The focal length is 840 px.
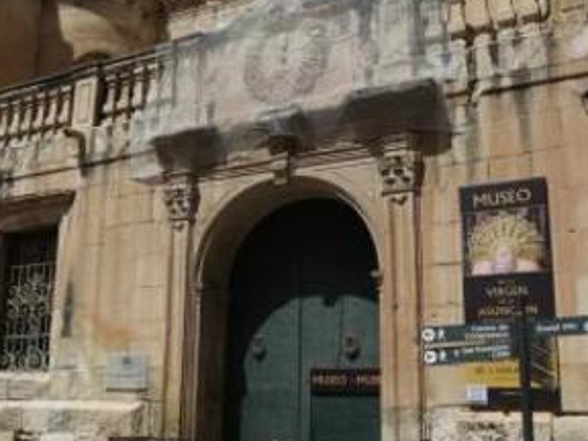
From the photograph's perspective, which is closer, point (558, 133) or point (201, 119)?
point (558, 133)

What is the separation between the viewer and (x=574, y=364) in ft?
26.7

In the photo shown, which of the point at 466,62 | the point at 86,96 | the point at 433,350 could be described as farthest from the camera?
the point at 86,96

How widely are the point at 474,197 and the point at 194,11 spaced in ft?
35.3

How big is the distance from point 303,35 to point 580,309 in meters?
4.48

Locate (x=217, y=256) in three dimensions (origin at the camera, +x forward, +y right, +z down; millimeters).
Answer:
(10704, -1005, 453)

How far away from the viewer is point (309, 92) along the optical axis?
1015 cm

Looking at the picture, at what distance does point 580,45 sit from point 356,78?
7.63 feet

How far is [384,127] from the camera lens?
31.4ft

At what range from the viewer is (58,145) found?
11.7 meters

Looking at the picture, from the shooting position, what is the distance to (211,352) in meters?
10.6

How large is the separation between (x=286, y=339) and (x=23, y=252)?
169 inches

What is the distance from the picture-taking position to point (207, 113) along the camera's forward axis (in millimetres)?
10643

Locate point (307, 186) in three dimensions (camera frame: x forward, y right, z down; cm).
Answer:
(1018, 11, -40)

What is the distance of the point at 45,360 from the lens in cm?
1134

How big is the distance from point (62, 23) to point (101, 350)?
8699mm

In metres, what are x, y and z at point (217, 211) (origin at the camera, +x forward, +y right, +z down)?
(10.40, -0.98, -0.12)

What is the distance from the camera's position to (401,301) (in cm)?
906

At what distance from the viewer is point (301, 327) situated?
34.8 ft

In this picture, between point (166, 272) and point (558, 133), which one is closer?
point (558, 133)

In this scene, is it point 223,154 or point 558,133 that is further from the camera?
point 223,154

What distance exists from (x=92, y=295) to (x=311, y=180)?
332cm

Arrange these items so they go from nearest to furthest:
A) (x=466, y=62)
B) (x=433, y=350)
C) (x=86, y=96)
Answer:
(x=433, y=350) < (x=466, y=62) < (x=86, y=96)
